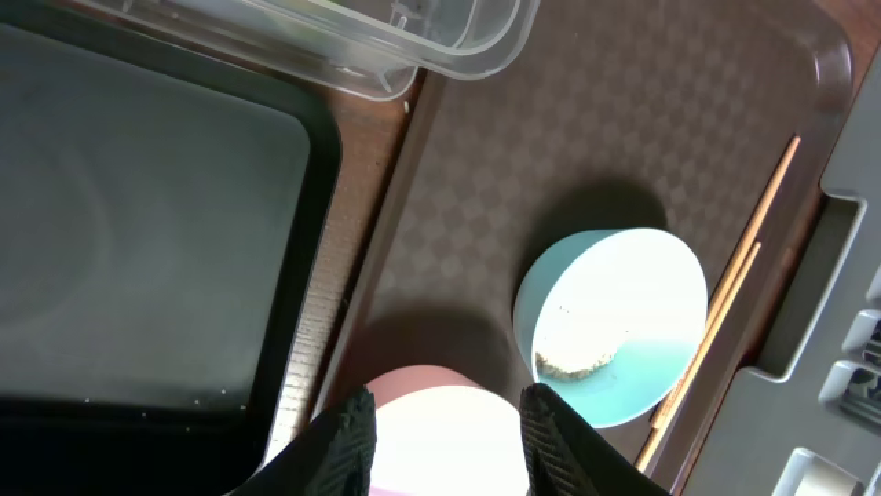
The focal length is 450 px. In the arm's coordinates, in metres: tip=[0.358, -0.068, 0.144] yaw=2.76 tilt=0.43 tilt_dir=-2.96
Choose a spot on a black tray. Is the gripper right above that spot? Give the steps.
Black tray: pixel (90, 447)
Spot straight below the gripper: (337, 251)
Error right in the picture ≈ -0.120 m
Error up in the picture ≈ -0.085 m
Picture right, in the arm's axes = (cos(yaw), sin(yaw)) = (cos(2.76), sin(2.76)) = (-0.928, 0.372)
Picture up, in the arm's axes = (-sin(yaw), cos(yaw)) = (-0.372, -0.928)
Move = error right × picture right + error up × picture up = -0.120 × (-0.928, 0.372) + (-0.085) × (-0.372, -0.928) = (0.143, 0.034) m
Target = tip + move = (0.358, -0.068) + (0.143, 0.034) = (0.501, -0.034) m
Length of the move = √(0.143² + 0.034²) = 0.147 m
Lined up (within 0.02 m)? 0.147 ≥ 0.02, so no
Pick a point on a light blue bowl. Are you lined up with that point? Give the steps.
Light blue bowl: pixel (622, 276)
Spot straight below the gripper: (337, 251)
Error right in the picture ≈ 0.175 m
Error up in the picture ≈ -0.027 m
Picture right, in the arm's axes = (cos(yaw), sin(yaw)) = (cos(2.76), sin(2.76)) = (-0.928, 0.372)
Picture up, in the arm's axes = (-sin(yaw), cos(yaw)) = (-0.372, -0.928)
Move = error right × picture right + error up × picture up = 0.175 × (-0.928, 0.372) + (-0.027) × (-0.372, -0.928) = (-0.152, 0.090) m
Target = tip + move = (0.358, -0.068) + (-0.152, 0.090) = (0.206, 0.022) m
Length of the move = √((-0.152)² + 0.090²) = 0.177 m
Lined up (within 0.02 m)? 0.177 ≥ 0.02, so no
